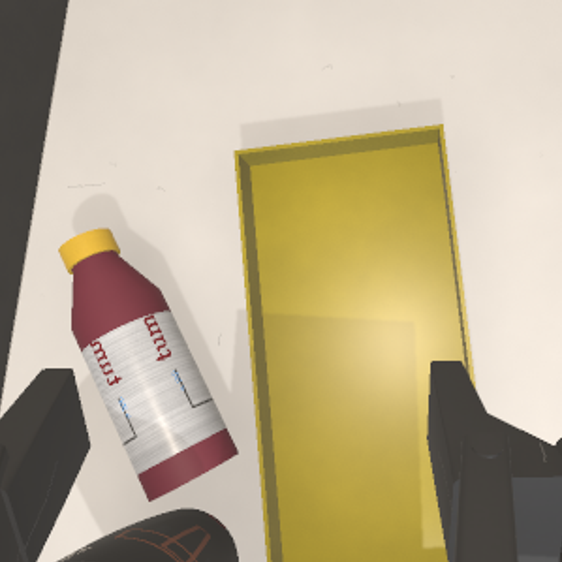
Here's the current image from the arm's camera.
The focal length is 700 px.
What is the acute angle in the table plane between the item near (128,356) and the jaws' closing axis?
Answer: Approximately 63 degrees.
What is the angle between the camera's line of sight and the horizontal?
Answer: Approximately 78 degrees.
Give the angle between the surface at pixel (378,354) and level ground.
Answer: Approximately 0 degrees.
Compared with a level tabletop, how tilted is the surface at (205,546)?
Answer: Approximately 85 degrees.
